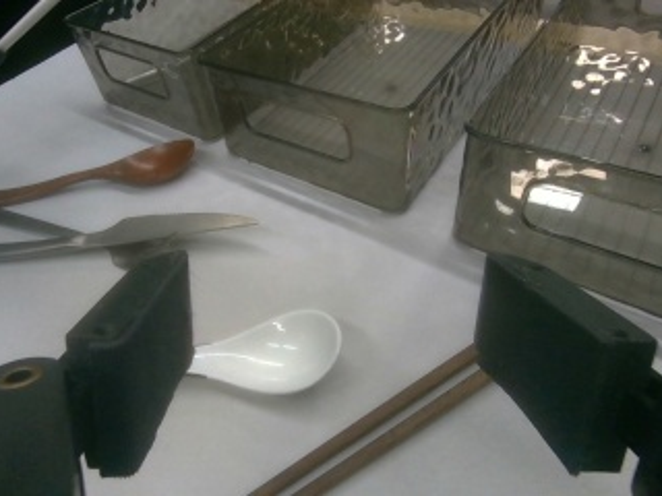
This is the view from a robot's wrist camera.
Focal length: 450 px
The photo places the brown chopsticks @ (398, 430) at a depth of 20.0 cm.
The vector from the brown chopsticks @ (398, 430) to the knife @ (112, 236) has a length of 20.9 cm.
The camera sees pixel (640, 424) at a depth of 7.0 cm.
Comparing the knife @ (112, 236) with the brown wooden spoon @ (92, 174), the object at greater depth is the brown wooden spoon.
